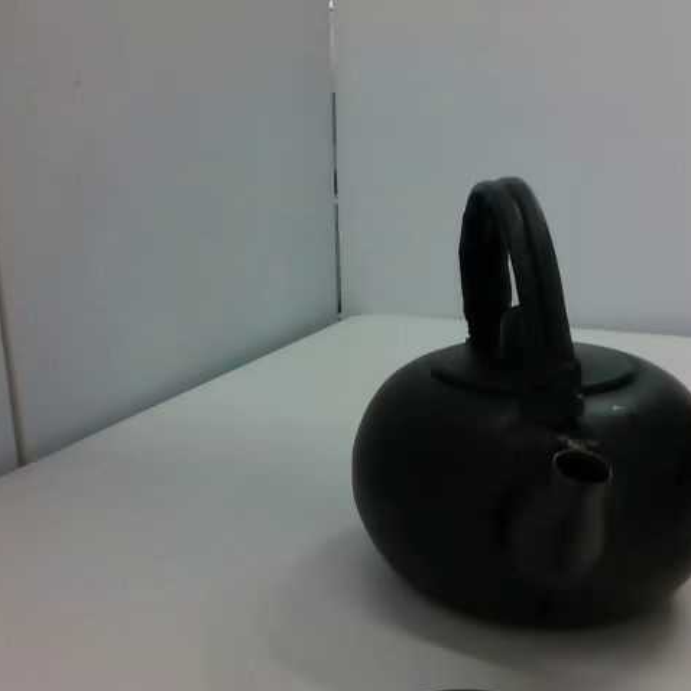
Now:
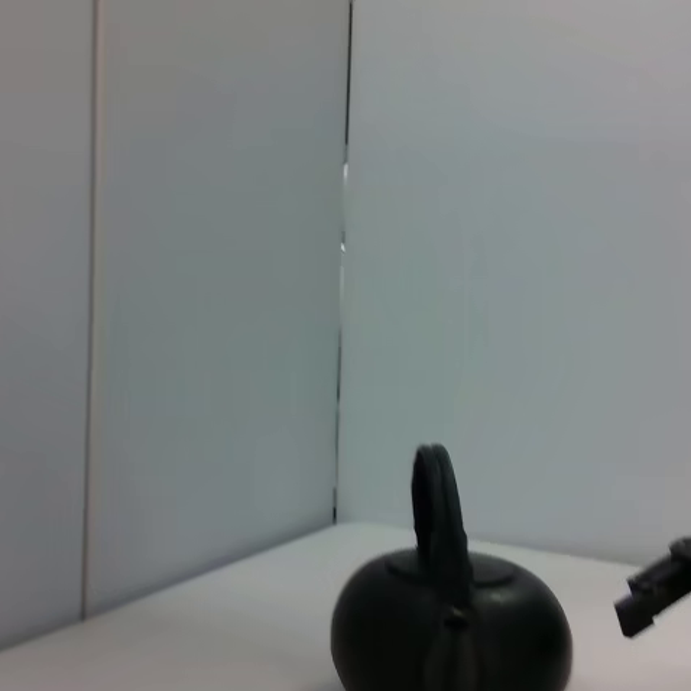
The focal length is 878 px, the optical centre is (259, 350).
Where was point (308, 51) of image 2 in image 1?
out of view
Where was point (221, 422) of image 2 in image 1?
[186, 200]
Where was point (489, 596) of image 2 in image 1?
[606, 408]
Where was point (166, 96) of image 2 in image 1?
out of view
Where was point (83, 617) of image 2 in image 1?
[19, 464]
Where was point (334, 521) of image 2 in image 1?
[340, 315]
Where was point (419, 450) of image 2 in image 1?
[478, 191]
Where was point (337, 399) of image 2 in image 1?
[335, 165]
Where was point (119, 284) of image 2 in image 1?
out of view
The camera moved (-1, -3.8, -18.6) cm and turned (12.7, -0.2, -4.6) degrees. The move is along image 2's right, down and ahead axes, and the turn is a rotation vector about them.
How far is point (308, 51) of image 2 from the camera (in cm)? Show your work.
Match in image 1: out of view, so can't triangulate
Estimated depth ≈ 88.1 cm
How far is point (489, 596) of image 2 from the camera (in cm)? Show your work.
Match in image 1: (606, 408)
Lens distortion: small
Without the rotation = (606, 408) rotated by (-12.7, 0.2, 4.6) degrees = (611, 639)
Shift in x = 611 − 489 = 122 px
Pixels from centre = 611 − 259 = 352 px
Depth = (focal length × move right − pixels from centre × move ahead) ÷ shift = (878 × (-1) − 352 × (-18.6)) ÷ 122 = (-878 − (-6547.2)) ÷ 122 = 5669.2 ÷ 122 = 46.5 cm
